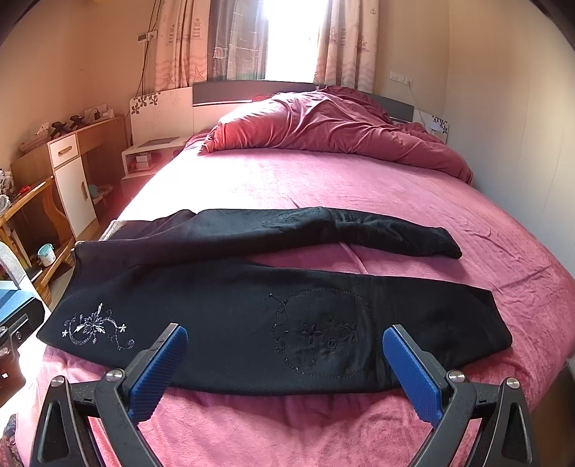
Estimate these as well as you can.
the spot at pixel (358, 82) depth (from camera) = 1.632 meters
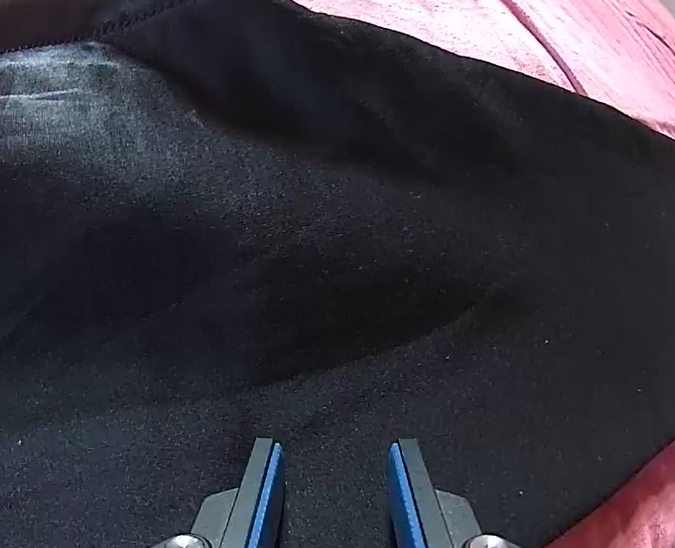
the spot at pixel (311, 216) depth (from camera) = 0.146 meters
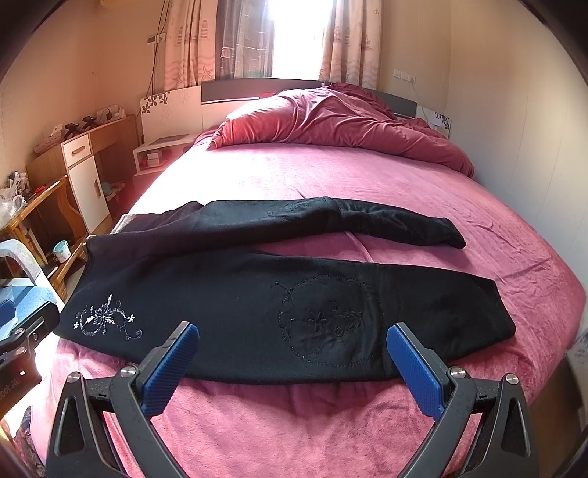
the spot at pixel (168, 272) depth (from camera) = 0.318 meters
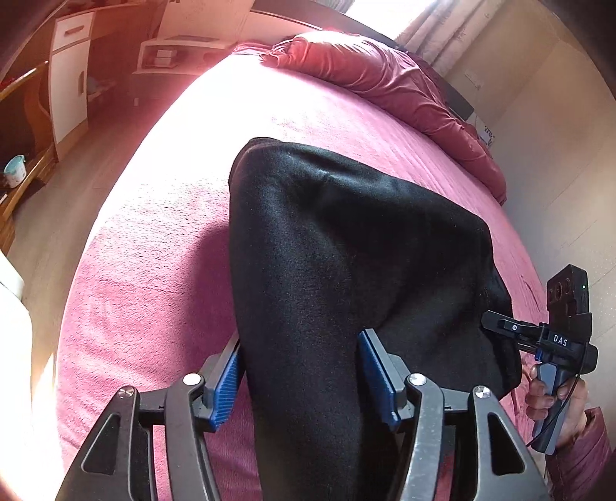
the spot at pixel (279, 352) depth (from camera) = 0.095 meters
